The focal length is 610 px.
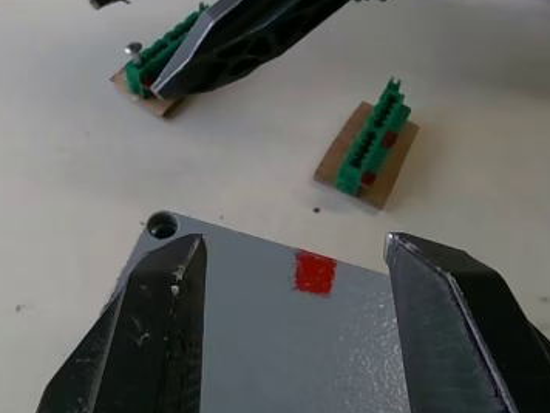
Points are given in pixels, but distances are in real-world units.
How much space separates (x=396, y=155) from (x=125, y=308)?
181 mm

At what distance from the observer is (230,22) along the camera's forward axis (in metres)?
0.19

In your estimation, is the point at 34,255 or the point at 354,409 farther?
the point at 34,255

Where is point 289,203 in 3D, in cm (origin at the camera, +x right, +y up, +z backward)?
(0.5, 0.1, -22.6)

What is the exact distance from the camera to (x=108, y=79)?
0.834 feet

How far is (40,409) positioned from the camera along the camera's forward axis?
62 mm

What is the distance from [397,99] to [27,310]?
6.04 inches

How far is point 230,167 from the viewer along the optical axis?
233 mm

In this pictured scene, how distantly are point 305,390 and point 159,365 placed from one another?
0.08 meters

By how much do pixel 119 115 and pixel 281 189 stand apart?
74 millimetres

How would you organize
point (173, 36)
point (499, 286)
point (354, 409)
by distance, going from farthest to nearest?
point (173, 36)
point (354, 409)
point (499, 286)

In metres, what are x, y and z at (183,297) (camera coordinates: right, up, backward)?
(-0.012, -0.011, -0.075)

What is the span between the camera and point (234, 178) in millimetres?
230

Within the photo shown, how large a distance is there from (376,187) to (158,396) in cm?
17.7

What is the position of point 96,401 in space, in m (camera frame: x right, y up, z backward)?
(-0.018, -0.019, -0.059)

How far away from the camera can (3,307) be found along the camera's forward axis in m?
0.20

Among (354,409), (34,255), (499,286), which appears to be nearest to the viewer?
(499,286)

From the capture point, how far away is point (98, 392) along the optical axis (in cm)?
6.0

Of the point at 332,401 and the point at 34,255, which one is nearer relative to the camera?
the point at 332,401

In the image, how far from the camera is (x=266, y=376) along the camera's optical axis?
13.9 cm

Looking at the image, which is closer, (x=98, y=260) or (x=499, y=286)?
(x=499, y=286)

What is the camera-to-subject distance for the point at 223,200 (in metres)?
0.22

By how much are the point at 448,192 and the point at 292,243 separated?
0.06m
